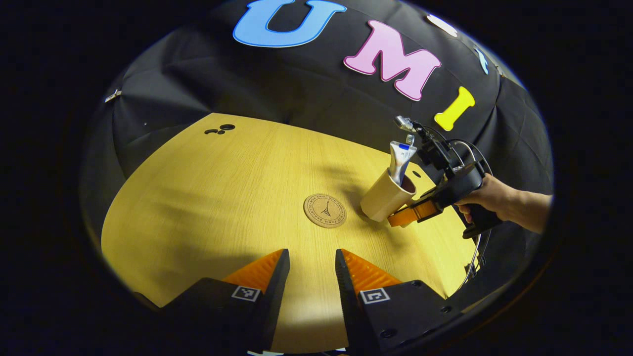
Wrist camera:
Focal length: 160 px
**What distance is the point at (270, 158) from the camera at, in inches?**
15.0 in

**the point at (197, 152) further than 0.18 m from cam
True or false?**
True

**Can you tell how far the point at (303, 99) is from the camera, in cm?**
47.6 cm

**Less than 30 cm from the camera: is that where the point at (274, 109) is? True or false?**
False

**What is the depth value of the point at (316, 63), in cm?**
35.9 cm

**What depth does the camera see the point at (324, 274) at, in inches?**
7.9 in

